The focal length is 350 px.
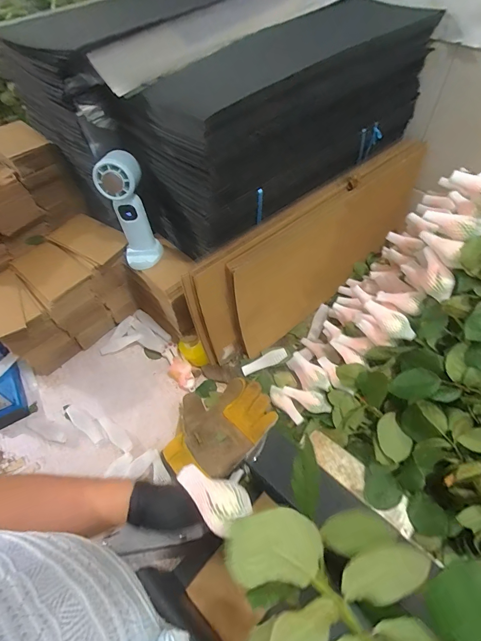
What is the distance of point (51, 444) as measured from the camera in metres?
0.59

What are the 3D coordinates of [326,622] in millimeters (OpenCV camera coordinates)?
(52, 183, 212)

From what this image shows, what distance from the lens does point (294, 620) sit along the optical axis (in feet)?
0.68

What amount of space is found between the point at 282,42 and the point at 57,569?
2.701ft

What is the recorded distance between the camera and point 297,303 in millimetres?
668

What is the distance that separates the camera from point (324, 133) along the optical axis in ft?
1.85

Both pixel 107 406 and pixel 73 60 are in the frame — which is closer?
pixel 73 60

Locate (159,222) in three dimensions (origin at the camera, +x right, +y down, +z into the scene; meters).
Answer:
(-0.151, -0.182, 0.644)

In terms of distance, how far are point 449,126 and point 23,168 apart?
832mm

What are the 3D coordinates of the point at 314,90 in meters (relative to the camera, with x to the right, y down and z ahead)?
(0.105, -0.325, 0.492)

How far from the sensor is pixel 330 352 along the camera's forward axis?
2.094 feet

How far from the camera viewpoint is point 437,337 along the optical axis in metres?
0.48

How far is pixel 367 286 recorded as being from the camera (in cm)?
65.0

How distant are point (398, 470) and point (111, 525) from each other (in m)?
0.40

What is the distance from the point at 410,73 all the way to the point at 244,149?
43.4 cm

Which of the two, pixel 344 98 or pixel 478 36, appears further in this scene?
pixel 478 36

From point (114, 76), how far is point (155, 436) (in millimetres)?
563

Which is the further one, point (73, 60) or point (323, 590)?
point (73, 60)

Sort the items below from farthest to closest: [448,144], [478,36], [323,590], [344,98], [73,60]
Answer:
[448,144] → [478,36] → [344,98] → [73,60] → [323,590]

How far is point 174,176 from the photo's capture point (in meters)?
0.49

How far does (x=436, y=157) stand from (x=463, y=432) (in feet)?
1.99

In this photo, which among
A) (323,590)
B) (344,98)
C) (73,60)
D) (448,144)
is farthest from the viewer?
(448,144)

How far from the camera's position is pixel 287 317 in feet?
2.18
